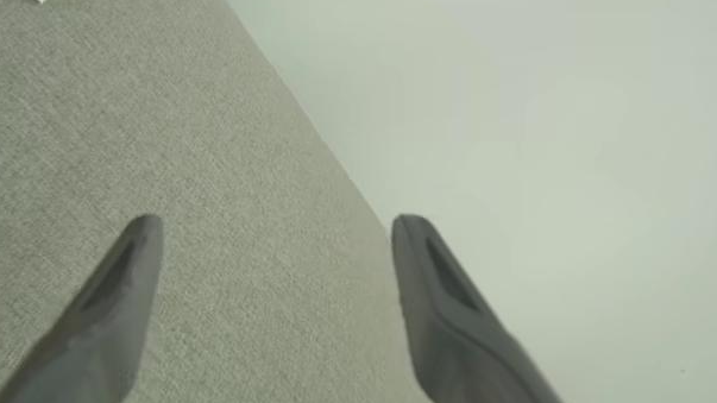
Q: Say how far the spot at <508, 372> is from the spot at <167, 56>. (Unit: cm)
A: I get 23.4 centimetres.
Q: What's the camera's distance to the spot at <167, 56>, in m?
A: About 0.263 metres.
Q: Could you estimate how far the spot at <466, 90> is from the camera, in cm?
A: It's roughly 59.3 centimetres from the lens.
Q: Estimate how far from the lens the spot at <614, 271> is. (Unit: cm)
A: Looks like 72.6 centimetres.
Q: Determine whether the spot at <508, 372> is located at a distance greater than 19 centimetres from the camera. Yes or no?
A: No.
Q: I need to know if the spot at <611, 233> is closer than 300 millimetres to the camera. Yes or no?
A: No.
